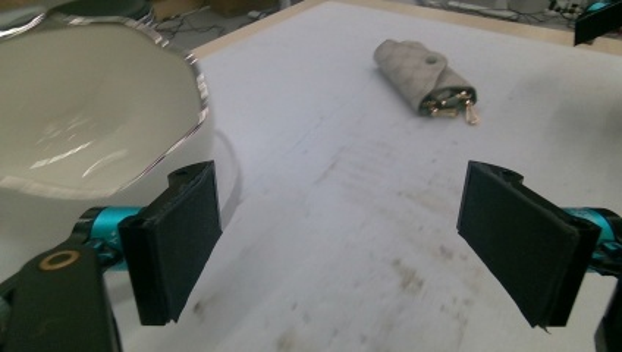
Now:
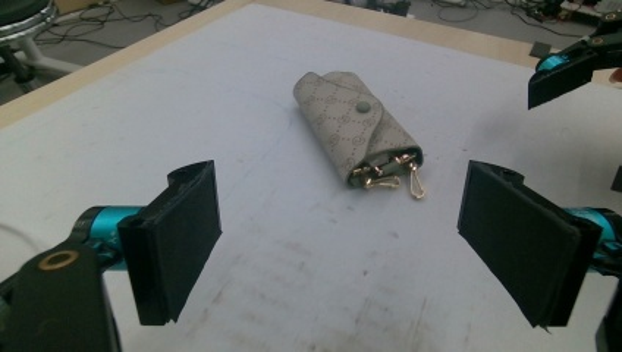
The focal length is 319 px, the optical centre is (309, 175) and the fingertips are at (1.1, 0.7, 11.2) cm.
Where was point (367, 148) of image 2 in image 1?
[435, 84]
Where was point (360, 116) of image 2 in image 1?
[428, 65]
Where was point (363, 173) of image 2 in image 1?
[430, 106]
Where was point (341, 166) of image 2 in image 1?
[414, 97]
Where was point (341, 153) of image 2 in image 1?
[415, 88]
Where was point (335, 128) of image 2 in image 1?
[409, 73]
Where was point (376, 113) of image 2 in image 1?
[441, 64]
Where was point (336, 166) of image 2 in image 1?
[410, 100]
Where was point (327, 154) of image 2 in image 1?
[402, 94]
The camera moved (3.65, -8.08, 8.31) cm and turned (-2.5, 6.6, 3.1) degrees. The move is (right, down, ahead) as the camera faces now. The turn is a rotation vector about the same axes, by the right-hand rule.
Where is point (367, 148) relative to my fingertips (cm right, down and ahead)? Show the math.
In image 1: (435, 84)
Lens distortion: small
With the camera's turn undone = (435, 84) rotated by (2.5, -6.6, -3.1) degrees = (390, 67)
Disparity in y = 67 - 148 = -81 px
Pixels from centre = 67 - 175 = -108 px
Depth = (focal length * move down - pixels from centre * move ahead) / disparity = (319 * (-8.08) - (-108) * 8.31) / (-81) = (-2577.52 - (-897.48)) / (-81) = -1680.04 / (-81) = 20.7 cm
Right of the camera = (x - centre x) * depth / focal length = (367 - 309) * 20.7 / 319 = 3.8 cm
Down from the camera = (y - centre y) * depth / focal length = (148 - 175) * 20.7 / 319 = -1.8 cm
Offset = (right, down, depth) - fingertips = (3.8, -1.8, 20.7) - (1.1, 0.7, 11.2) = (2.7, -2.5, 9.5) cm
Between the fingers? no
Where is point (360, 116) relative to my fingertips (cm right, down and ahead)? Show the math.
In image 1: (428, 65)
Lens distortion: small
With the camera's turn undone = (428, 65) rotated by (2.5, -6.6, -3.1) degrees = (383, 48)
Disparity in y = 48 - 116 = -68 px
Pixels from centre = 48 - 175 = -127 px
Depth = (focal length * move down - pixels from centre * move ahead) / disparity = (319 * (-8.08) - (-127) * 8.31) / (-68) = (-2577.52 - (-1055.37)) / (-68) = -1522.15 / (-68) = 22.4 cm
Right of the camera = (x - centre x) * depth / focal length = (360 - 309) * 22.4 / 319 = 3.6 cm
Down from the camera = (y - centre y) * depth / focal length = (116 - 175) * 22.4 / 319 = -4.1 cm
Offset = (right, down, depth) - fingertips = (3.6, -4.1, 22.4) - (1.1, 0.7, 11.2) = (2.5, -4.8, 11.2) cm
Between the fingers? no
